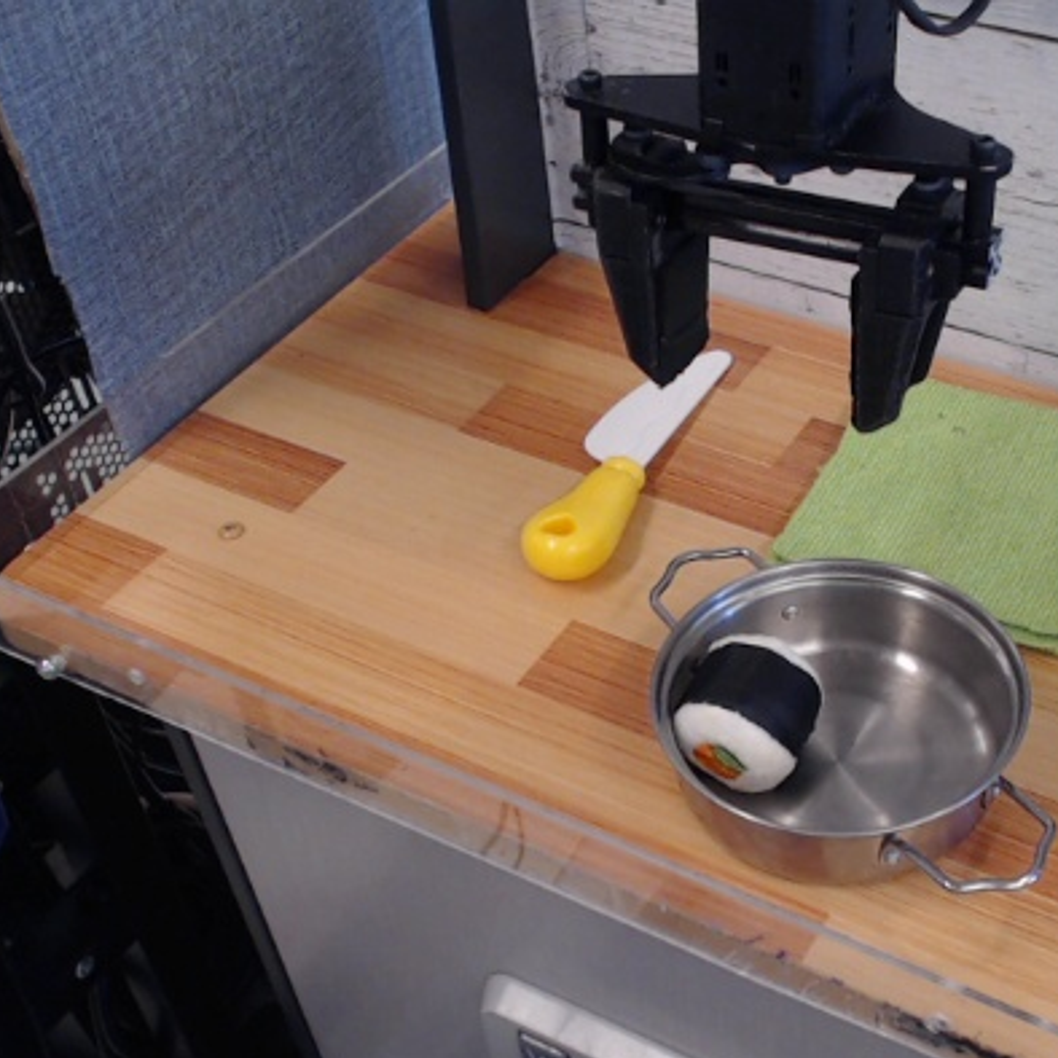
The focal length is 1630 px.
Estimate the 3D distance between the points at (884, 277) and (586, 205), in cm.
7.8
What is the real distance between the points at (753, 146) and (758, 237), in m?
0.027
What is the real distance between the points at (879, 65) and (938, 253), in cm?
4.6
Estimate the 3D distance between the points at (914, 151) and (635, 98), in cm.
6.6
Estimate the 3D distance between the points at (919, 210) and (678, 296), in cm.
7.1
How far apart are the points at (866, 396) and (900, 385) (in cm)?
0.9
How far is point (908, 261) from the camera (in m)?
0.342
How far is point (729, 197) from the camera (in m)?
0.363
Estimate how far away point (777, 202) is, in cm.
36.0
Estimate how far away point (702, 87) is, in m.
0.341
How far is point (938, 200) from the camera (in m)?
0.345
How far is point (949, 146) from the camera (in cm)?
33.9
